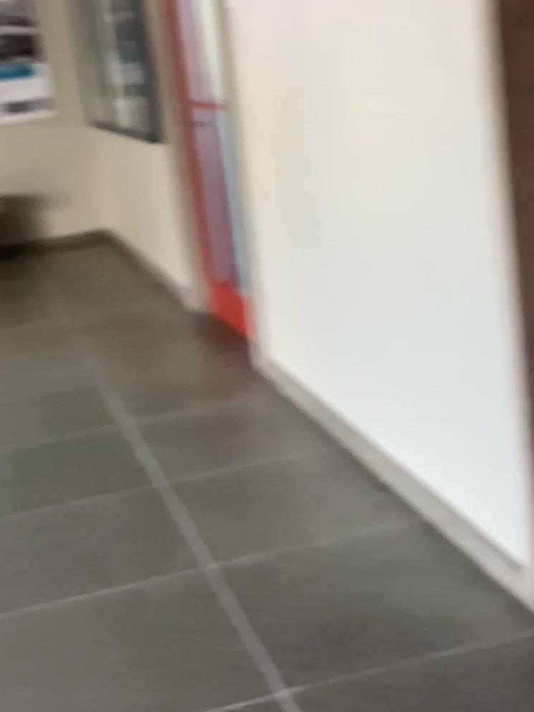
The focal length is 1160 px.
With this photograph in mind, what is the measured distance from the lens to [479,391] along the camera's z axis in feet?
9.47

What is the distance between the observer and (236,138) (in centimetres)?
460

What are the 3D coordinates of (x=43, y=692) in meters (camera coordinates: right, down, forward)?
(-0.51, 0.77, 2.66)

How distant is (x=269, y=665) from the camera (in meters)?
2.68

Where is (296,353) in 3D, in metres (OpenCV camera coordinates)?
(0.11, -0.01, 4.34)

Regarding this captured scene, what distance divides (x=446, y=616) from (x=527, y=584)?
0.21 metres

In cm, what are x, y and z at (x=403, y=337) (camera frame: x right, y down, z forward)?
(38, -5, 330)

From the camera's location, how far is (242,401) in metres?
4.52

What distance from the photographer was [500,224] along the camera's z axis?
2586mm

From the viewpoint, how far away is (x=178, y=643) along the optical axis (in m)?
2.81

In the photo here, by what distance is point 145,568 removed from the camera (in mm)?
3222

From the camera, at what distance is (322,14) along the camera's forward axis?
3402 mm

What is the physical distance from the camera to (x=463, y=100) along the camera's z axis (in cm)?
261
